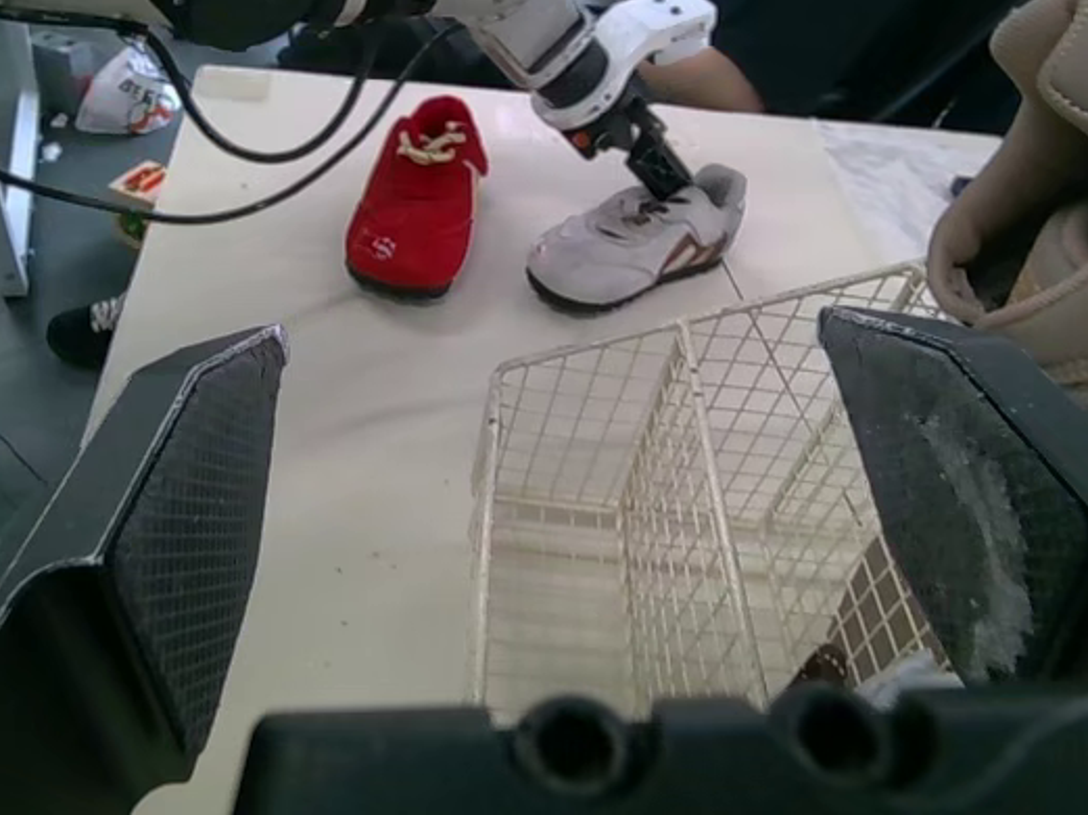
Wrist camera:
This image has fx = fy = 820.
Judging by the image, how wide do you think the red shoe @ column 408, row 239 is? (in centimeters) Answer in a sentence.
The real width of the red shoe @ column 408, row 239 is roughly 7 cm.
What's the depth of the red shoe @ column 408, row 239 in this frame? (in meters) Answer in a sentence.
From where the picture was taken, the red shoe @ column 408, row 239 is about 0.48 m away.
